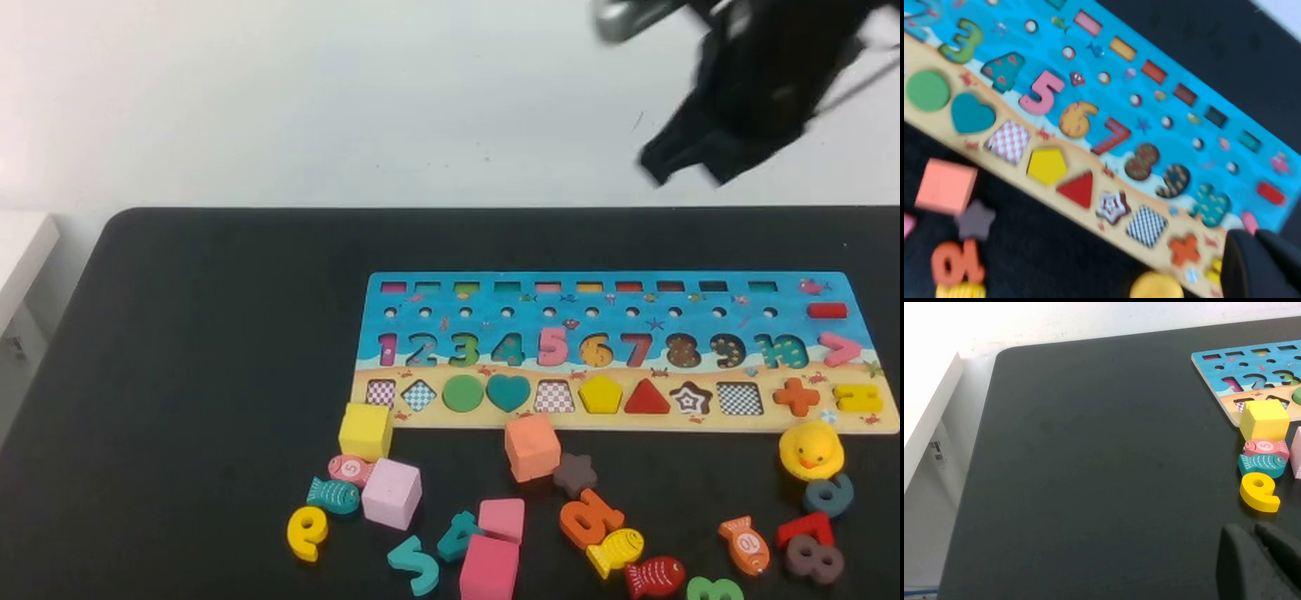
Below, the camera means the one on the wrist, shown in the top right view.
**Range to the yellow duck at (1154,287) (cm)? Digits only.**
36.7

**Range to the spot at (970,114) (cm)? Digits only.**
34.2

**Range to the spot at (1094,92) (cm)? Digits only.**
36.5

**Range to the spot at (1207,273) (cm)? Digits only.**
39.4

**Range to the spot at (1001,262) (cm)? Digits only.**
35.1

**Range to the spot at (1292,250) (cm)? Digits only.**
9.7

